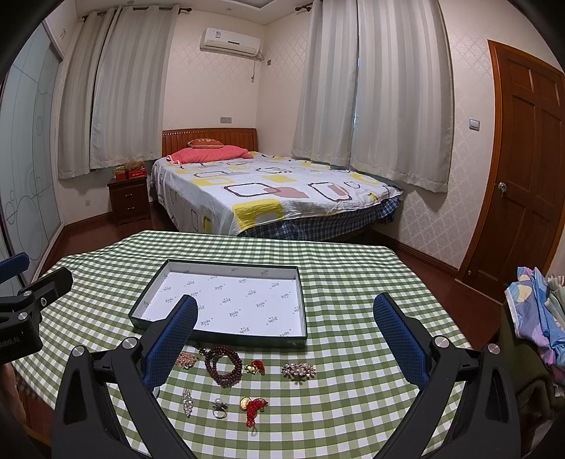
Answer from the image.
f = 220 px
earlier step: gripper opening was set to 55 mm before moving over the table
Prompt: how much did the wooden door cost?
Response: can't tell what the door cost from a photo.

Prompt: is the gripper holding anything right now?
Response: no, the gripper in front is open with nothing between its fingers.

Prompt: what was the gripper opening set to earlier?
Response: it was set to 55 mm.

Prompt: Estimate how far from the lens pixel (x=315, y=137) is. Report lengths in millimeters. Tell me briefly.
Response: Somewhere near 1997 mm.

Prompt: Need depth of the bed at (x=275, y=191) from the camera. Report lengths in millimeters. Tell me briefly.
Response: I'd estimate 1007 mm.

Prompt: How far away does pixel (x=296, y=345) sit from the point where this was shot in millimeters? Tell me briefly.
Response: The depth is 327 mm.

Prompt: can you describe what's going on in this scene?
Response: it's a bedroom with a bed by the curtained windows, a wooden door on the right and an air conditioner up on the wall. in front there's a green and white checked cloth with a shallow white tray with a dark rim and some small jewelry-like pieces scattered near it. black gripper parts with blue tips show at the bottom and left edge.

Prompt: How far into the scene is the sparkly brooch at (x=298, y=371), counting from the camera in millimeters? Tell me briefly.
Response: Somewhere near 283 mm.

